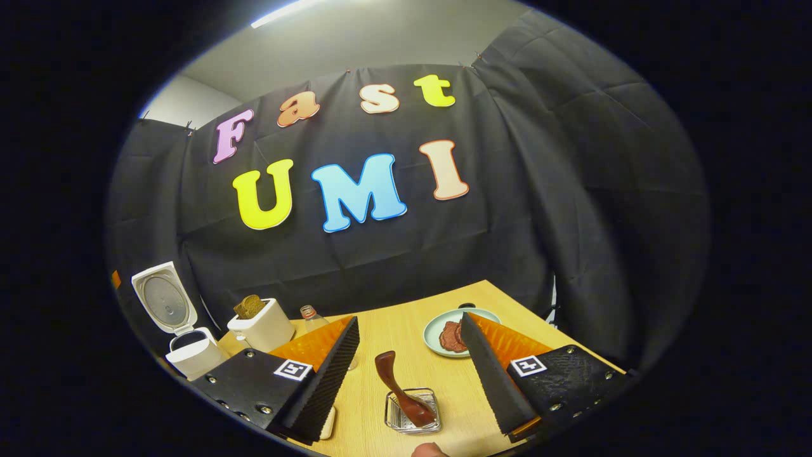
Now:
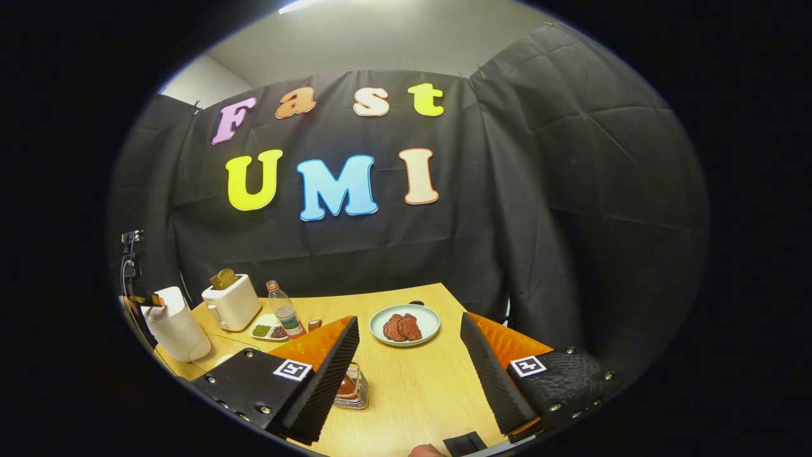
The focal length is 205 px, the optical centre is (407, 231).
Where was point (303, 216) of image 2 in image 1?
[326, 227]
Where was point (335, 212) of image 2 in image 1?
[361, 219]
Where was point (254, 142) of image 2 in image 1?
[259, 155]
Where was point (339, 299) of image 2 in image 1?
[381, 312]
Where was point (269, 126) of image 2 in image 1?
[273, 136]
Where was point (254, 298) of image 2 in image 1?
[286, 322]
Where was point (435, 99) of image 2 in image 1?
[444, 89]
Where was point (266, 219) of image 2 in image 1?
[286, 235]
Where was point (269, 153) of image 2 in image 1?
[279, 165]
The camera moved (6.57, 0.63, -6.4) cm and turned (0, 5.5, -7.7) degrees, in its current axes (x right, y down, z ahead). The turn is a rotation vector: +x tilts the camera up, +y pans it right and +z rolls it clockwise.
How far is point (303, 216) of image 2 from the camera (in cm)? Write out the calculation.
Match in image 1: (326, 227)
Lens distortion: too large to triangulate
Estimated depth ≈ 81.0 cm
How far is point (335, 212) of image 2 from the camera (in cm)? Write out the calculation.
Match in image 1: (361, 219)
Lens distortion: small
Corrected for the turn = (361, 219) rotated by (0, -5.5, 7.7) degrees = (342, 211)
Disparity in x = 342 - 335 = 7 px, too small to triangulate
Estimated depth ≈ 84.1 cm
